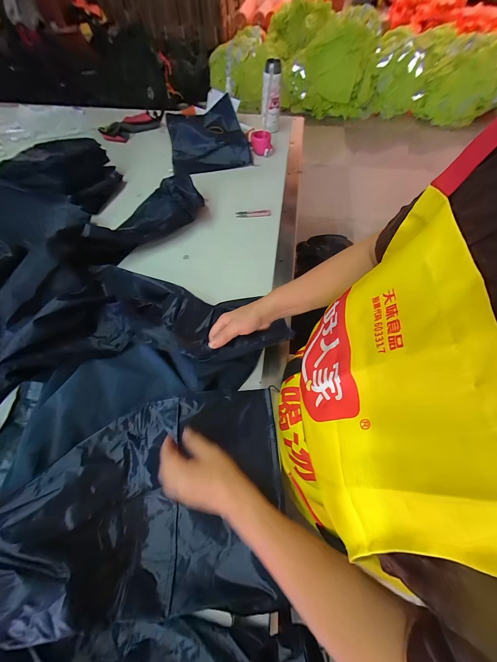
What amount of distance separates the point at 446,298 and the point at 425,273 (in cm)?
3.3

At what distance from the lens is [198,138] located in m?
0.818

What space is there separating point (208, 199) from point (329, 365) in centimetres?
68.6

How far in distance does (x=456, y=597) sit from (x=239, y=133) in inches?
44.81

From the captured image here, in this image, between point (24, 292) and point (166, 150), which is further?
point (166, 150)

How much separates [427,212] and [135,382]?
1.636ft

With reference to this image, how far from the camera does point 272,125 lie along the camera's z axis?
0.869m

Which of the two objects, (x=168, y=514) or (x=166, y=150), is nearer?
(x=168, y=514)

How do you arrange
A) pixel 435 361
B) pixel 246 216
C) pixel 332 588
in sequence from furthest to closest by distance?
1. pixel 246 216
2. pixel 332 588
3. pixel 435 361

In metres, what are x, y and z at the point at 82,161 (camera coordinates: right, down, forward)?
(-0.534, -0.545, 0.743)

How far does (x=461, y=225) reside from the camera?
174 mm

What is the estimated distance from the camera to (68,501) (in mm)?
317

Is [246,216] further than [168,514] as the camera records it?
Yes

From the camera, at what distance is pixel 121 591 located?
0.995ft

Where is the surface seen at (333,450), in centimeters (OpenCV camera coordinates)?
(7.6, 10.6, 20.5)

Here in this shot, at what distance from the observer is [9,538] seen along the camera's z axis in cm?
28.1

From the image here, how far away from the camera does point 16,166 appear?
65.4 cm

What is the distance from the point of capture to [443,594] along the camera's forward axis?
0.441ft

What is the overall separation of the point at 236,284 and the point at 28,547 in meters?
0.652

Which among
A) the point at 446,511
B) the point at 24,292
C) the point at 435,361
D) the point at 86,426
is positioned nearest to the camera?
the point at 446,511

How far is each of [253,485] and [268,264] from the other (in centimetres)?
60.0

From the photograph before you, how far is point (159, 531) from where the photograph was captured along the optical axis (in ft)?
1.139

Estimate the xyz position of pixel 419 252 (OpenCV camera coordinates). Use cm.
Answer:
(14.7, -6.8, 19.9)
